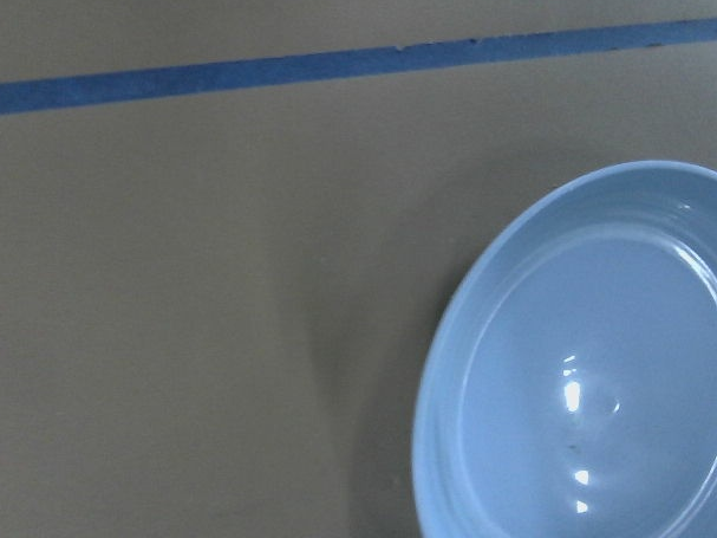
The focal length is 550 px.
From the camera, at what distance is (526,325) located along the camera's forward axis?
0.689ft

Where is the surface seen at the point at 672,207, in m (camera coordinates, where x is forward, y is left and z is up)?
(0.216, -0.124, 0.024)

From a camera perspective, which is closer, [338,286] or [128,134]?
[128,134]

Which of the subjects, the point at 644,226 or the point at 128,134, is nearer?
the point at 128,134

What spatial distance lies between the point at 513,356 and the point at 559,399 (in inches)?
1.07

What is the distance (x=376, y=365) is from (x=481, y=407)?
0.141 ft

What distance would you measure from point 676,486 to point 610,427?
0.045 m

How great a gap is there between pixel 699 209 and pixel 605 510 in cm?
12.7

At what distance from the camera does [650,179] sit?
20.7 centimetres

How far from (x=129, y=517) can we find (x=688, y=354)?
0.227 meters

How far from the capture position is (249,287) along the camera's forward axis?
189mm

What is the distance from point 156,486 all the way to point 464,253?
13.7 cm

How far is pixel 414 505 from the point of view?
0.211m

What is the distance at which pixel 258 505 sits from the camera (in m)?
0.194

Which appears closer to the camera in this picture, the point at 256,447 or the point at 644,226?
the point at 256,447

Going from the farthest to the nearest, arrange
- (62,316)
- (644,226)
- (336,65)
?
(644,226), (336,65), (62,316)

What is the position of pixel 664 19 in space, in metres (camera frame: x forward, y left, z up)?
(0.230, -0.128, 0.104)

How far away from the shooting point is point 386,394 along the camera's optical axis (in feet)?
0.674

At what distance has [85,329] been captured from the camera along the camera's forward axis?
176mm

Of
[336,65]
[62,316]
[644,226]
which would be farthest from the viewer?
[644,226]

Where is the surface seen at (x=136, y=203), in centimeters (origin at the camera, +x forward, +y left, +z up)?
(17.8, 7.2, 2.1)

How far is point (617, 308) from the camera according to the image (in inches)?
8.70

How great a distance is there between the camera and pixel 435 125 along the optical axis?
20.6 cm
